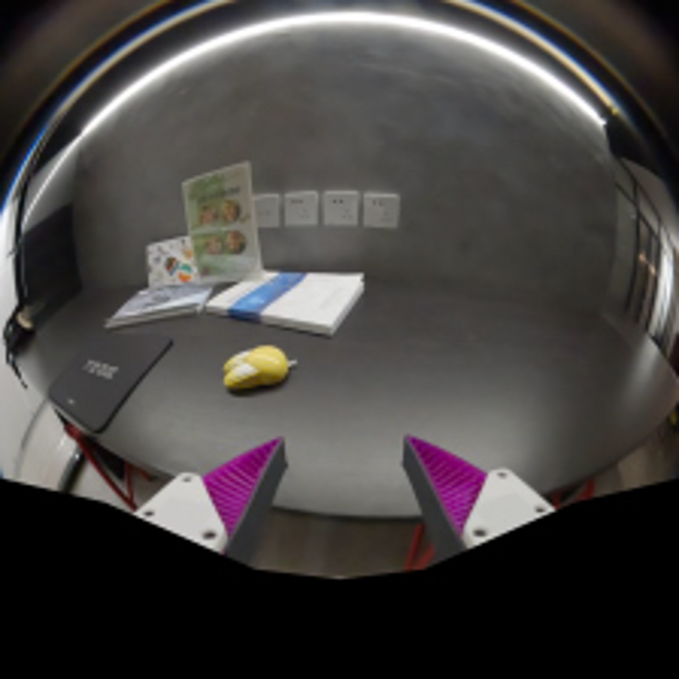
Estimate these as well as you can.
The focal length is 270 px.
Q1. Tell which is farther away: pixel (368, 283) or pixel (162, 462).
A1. pixel (368, 283)

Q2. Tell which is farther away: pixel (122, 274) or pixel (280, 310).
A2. pixel (122, 274)

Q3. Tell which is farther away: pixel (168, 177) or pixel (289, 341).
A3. pixel (168, 177)

